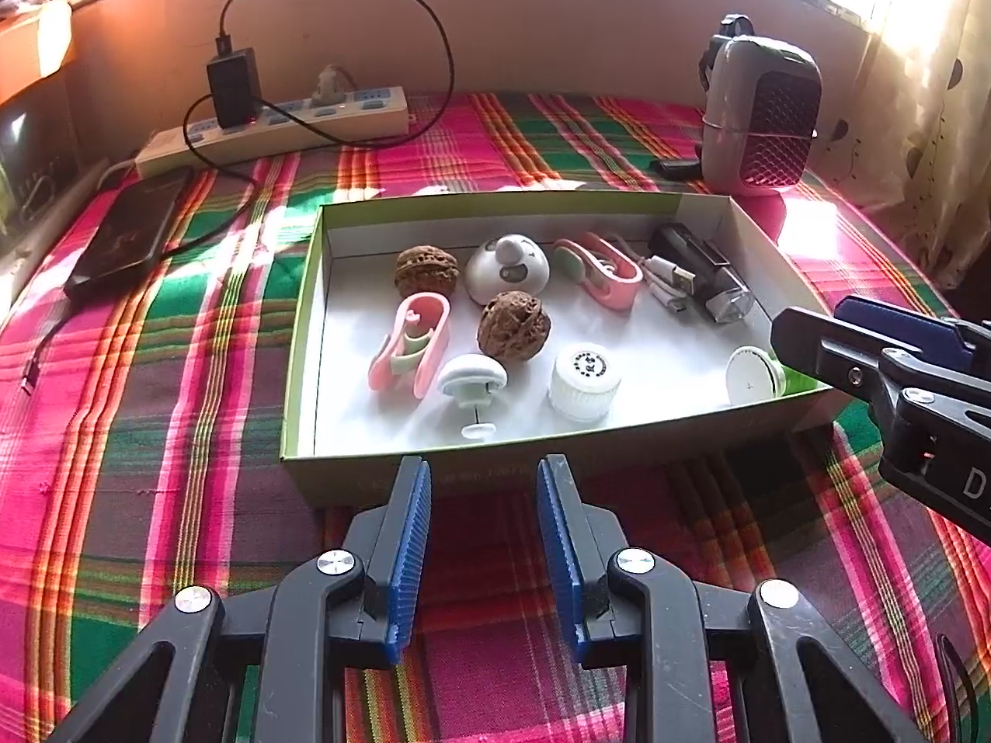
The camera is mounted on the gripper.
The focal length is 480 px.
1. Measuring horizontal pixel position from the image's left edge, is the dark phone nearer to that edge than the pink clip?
yes
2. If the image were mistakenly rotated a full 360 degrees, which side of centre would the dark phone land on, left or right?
left
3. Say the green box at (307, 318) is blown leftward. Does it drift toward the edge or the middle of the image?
the edge
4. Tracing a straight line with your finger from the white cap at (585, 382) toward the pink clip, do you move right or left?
left
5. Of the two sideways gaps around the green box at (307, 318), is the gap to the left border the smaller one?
yes
